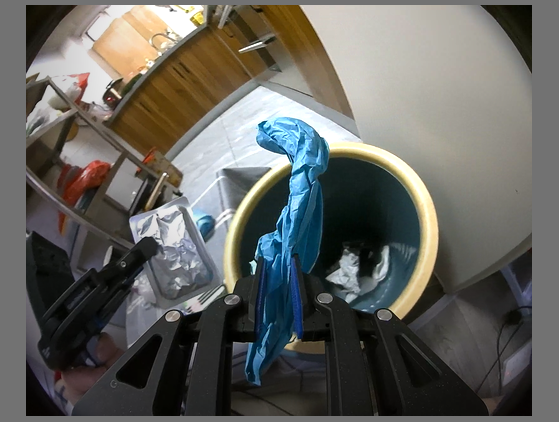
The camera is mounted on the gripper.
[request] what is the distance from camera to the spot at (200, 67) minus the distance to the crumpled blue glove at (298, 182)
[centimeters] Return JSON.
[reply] {"answer_cm": 102.0}
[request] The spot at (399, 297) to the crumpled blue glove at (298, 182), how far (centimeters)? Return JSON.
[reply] {"answer_cm": 12.9}
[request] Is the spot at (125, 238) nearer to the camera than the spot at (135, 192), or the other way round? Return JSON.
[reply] {"answer": "spot at (125, 238)"}
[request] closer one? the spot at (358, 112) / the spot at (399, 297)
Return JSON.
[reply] {"answer": "spot at (399, 297)"}
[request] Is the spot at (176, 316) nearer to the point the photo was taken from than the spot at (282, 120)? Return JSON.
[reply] {"answer": true}
